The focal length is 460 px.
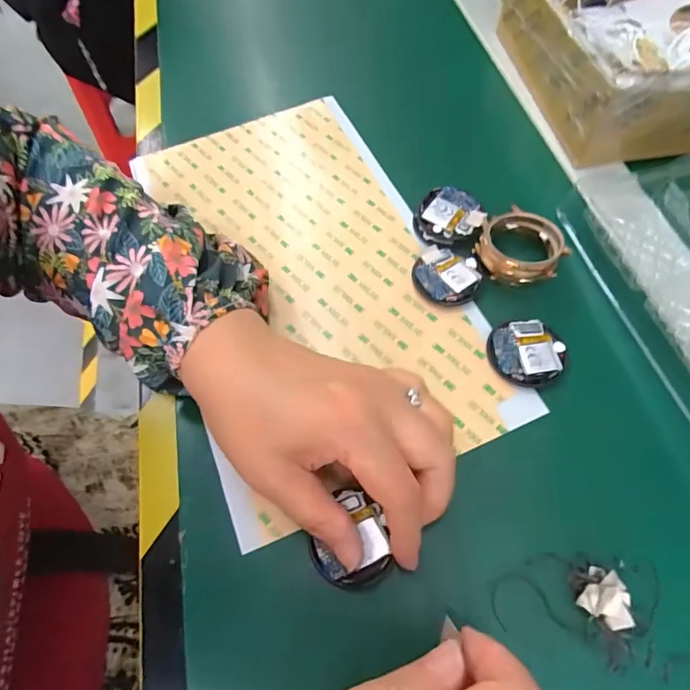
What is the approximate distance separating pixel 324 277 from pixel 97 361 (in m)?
1.07

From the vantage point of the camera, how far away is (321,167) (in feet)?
1.12

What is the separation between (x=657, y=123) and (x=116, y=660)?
49.0 cm

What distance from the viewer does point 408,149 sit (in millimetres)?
767

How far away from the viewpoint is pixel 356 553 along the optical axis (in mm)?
200

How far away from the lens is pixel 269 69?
63.8 centimetres

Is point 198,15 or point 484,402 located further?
point 198,15

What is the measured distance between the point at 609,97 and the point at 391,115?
0.48 metres

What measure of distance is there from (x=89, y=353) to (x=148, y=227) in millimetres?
1075

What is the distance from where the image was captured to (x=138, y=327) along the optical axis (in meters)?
0.22

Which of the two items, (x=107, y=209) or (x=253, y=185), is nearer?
(x=107, y=209)

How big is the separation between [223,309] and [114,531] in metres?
0.22

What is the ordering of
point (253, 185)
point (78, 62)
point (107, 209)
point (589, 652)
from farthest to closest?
point (78, 62) → point (253, 185) → point (107, 209) → point (589, 652)

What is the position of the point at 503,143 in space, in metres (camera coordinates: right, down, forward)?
(0.225, -0.285, 0.647)

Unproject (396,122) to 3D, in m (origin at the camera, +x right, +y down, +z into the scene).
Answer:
(0.081, -0.350, 0.723)

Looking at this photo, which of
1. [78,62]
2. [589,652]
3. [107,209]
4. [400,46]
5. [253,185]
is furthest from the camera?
[78,62]

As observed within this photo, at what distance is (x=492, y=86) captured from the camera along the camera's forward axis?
57.2cm

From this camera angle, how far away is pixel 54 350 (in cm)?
113.0

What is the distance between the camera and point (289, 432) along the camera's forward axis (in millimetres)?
186

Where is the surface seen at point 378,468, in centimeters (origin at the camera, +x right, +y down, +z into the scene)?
(1.4, 5.0, 18.5)

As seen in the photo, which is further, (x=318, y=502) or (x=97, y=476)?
(x=97, y=476)

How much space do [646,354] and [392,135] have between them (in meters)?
0.61

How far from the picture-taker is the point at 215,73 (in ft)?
2.17
